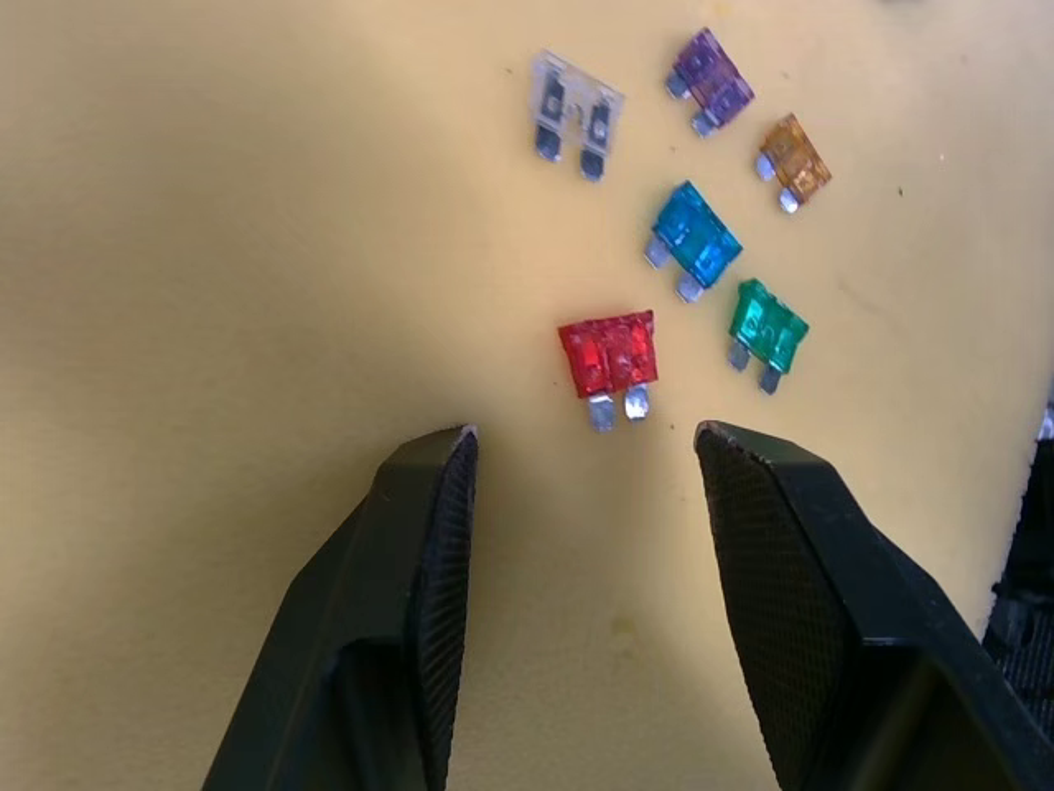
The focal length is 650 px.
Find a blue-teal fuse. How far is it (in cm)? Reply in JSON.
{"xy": [695, 236], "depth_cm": 12.7}
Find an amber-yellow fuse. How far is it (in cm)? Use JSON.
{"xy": [791, 157], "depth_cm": 15.0}
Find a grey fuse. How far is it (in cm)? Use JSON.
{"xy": [573, 109], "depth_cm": 11.6}
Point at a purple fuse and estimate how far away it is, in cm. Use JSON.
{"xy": [710, 76], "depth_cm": 13.8}
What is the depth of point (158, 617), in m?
0.077
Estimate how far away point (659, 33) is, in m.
0.136
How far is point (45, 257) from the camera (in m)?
0.076
